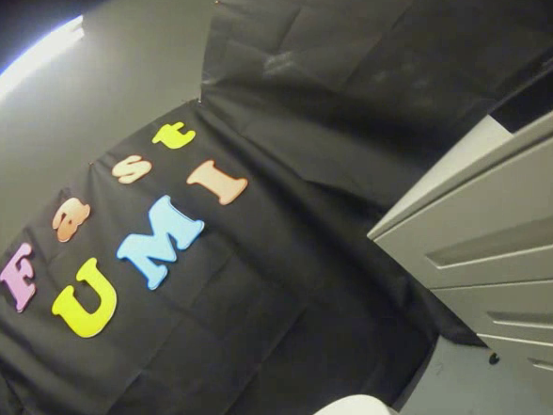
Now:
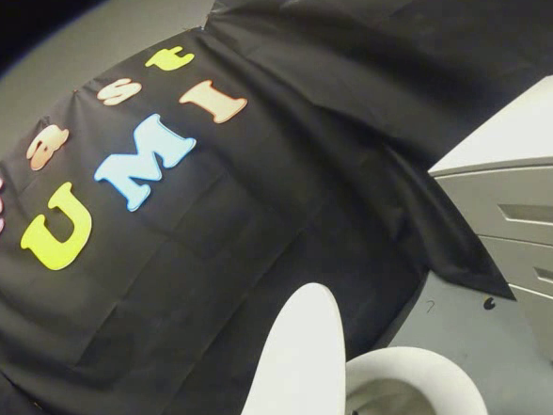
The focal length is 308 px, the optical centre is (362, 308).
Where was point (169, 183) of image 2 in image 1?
[183, 264]
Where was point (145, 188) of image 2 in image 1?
[162, 268]
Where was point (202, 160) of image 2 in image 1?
[211, 242]
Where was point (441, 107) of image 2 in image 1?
[417, 165]
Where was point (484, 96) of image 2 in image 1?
[449, 149]
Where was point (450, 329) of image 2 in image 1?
[459, 389]
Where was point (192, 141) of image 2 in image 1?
[201, 224]
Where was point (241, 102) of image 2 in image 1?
[242, 182]
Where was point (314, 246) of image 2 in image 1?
[320, 319]
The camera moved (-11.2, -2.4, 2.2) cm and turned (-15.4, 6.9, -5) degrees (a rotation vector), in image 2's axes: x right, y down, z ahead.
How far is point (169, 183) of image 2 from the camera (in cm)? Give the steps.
Match in image 1: (183, 264)
Lens distortion: too large to triangulate
Depth ~ 88.1 cm
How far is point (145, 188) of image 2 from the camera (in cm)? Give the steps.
Match in image 1: (162, 268)
Lens distortion: too large to triangulate
Depth ~ 84.7 cm
